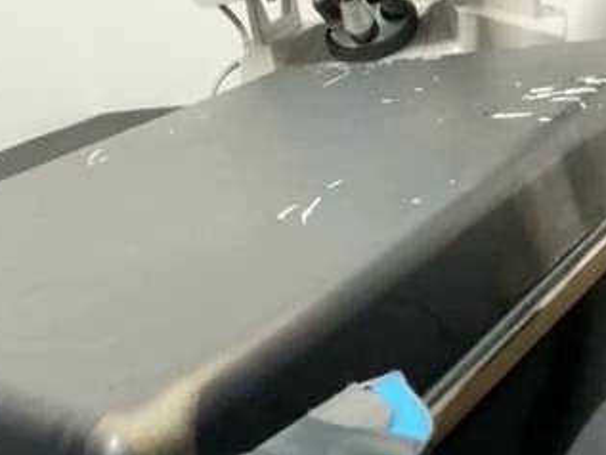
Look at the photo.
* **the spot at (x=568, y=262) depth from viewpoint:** 0.294 metres.
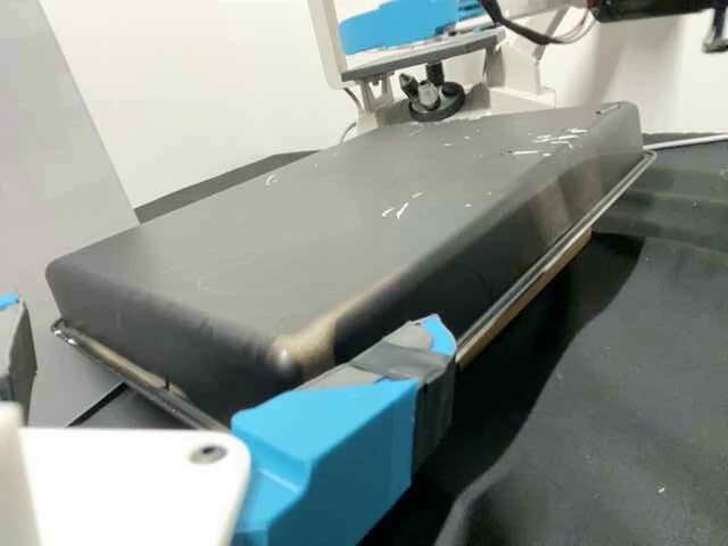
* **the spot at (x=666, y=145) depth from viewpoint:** 0.560 metres.
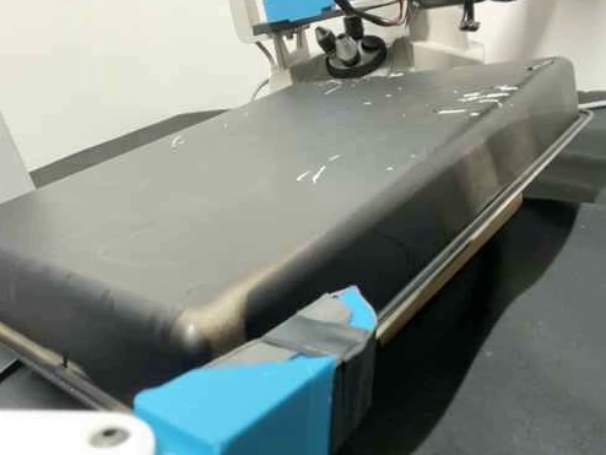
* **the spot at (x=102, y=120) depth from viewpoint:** 1.032 metres.
